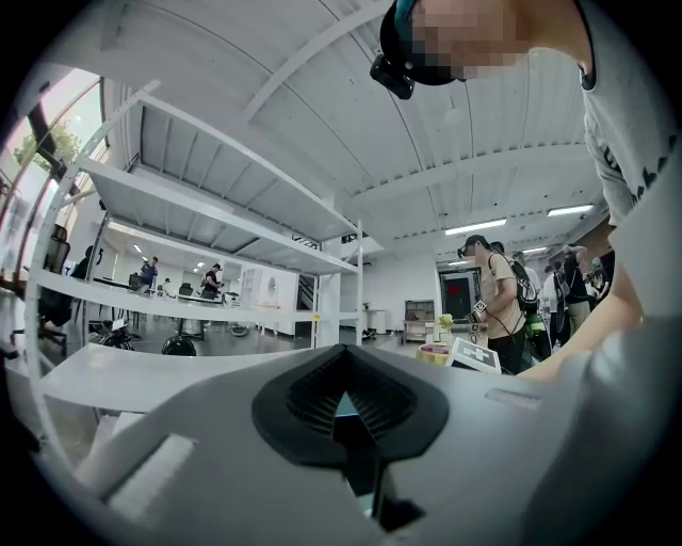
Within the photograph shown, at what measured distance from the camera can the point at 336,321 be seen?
70.34 inches

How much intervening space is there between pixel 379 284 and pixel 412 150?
12.736 feet

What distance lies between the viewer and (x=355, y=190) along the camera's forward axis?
2367 mm

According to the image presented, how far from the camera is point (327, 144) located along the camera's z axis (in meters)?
1.580

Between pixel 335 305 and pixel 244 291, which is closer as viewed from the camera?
pixel 335 305

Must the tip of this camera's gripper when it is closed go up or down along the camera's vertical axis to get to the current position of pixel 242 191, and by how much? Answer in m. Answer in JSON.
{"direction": "up", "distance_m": 0.628}

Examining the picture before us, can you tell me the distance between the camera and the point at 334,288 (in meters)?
1.826

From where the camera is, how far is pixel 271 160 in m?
1.484

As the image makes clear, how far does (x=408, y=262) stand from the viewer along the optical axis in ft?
15.668

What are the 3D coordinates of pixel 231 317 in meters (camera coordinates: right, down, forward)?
(-0.472, 0.200, 0.584)

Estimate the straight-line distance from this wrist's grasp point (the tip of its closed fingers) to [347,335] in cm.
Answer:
479.7

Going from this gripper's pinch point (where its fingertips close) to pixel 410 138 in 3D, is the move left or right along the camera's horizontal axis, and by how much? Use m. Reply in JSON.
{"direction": "right", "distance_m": 0.743}

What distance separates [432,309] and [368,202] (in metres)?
3.664

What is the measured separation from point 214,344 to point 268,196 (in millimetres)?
2591

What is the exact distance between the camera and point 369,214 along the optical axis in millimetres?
3048

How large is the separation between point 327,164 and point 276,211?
1134 mm

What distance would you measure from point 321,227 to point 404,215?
2.145 m

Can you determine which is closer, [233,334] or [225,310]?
[225,310]

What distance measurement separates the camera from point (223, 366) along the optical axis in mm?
778

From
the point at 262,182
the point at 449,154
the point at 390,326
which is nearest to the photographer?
the point at 262,182

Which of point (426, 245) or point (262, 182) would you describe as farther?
point (426, 245)

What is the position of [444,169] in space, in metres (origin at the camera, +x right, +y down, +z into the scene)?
(1.329, -1.329, 1.700)

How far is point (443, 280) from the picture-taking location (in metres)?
5.715

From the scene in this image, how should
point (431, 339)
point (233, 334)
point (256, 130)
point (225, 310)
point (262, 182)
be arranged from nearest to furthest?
point (225, 310), point (262, 182), point (256, 130), point (233, 334), point (431, 339)

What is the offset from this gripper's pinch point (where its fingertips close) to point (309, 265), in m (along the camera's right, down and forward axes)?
(-0.294, -0.095, 1.216)

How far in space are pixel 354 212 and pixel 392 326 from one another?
137.33 inches

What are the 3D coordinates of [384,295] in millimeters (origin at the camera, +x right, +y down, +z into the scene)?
(1251, 803, 4839)
